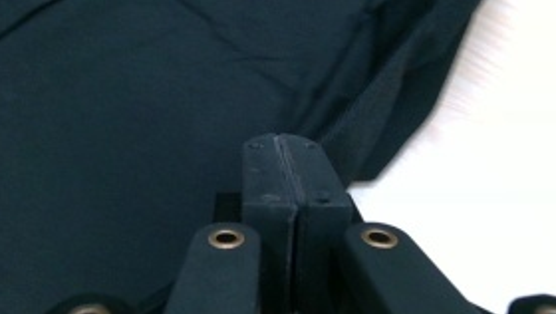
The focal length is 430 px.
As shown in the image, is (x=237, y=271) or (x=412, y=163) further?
(x=412, y=163)

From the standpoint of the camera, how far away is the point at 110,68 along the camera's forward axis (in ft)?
0.67

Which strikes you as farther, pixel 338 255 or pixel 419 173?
pixel 419 173

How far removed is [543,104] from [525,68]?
2.3 centimetres

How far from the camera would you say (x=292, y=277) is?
0.273ft

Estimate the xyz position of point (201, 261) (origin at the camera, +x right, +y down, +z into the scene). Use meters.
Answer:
(-0.012, 0.016, 0.067)

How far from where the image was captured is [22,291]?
0.512 feet

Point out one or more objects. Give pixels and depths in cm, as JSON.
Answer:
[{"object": "sleeve", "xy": [404, 70], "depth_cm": 22.7}]

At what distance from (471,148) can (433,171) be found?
2.6 centimetres

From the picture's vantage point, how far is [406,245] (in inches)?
2.88

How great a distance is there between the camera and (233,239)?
75mm

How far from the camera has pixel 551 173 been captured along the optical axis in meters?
0.22

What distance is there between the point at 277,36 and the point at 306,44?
16mm

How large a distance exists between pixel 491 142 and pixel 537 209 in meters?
0.04

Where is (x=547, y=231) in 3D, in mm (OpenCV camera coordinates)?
(118, 32, 201)

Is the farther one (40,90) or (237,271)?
(40,90)

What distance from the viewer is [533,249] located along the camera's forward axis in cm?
19.6

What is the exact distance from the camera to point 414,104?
0.22 m
